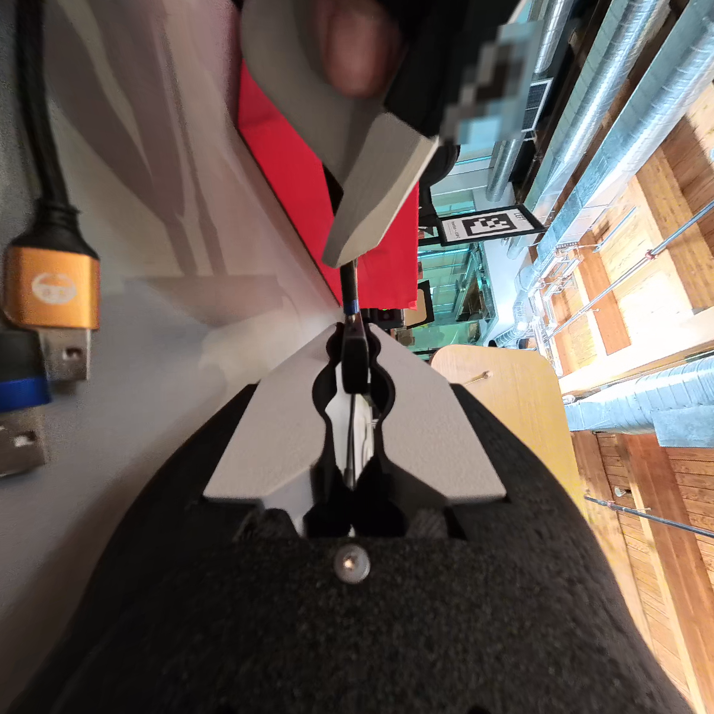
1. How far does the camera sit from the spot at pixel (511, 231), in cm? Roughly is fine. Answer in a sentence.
In this image, the depth of the spot at pixel (511, 231) is roughly 95 cm.
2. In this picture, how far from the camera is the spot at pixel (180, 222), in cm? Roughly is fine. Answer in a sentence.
Along the camera's viewing axis, the spot at pixel (180, 222) is 12 cm out.
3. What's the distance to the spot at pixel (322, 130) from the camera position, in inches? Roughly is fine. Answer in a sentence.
In this image, the depth of the spot at pixel (322, 130) is roughly 3 in.
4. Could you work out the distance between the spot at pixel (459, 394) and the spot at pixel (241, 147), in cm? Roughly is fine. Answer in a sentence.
As the crow flies, the spot at pixel (459, 394) to the spot at pixel (241, 147) is 19 cm.
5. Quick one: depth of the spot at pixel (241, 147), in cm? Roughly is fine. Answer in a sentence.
From the viewpoint of this photo, the spot at pixel (241, 147) is 18 cm away.
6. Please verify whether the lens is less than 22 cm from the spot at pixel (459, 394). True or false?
True
